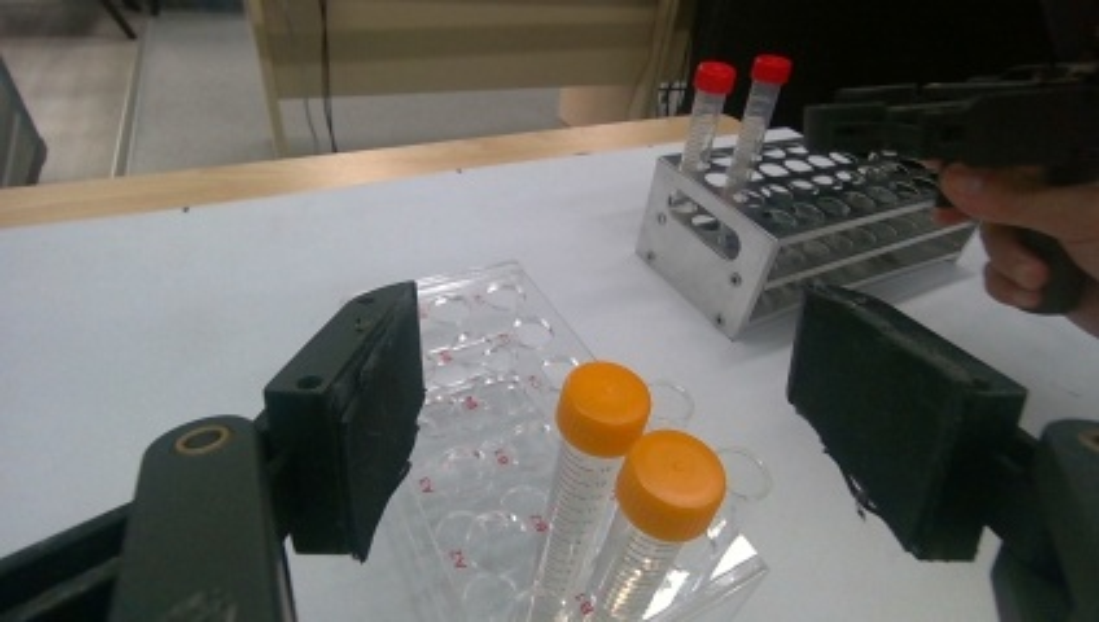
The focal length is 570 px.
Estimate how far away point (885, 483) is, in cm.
7.9
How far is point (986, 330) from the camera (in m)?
0.374
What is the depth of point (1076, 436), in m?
0.060
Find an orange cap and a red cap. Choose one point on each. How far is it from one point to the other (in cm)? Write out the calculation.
Orange cap: pixel (670, 491), depth ≈ 11.0 cm
Red cap: pixel (716, 76), depth ≈ 30.8 cm
Difference in the image plane ≈ 17.8 cm
Depth difference = 30.8 - 11.0 = 19.8 cm
Distance = sqrt(difference in the image plane^2 + depth difference^2) = sqrt(17.8^2 + 19.8^2) = 26.6 cm
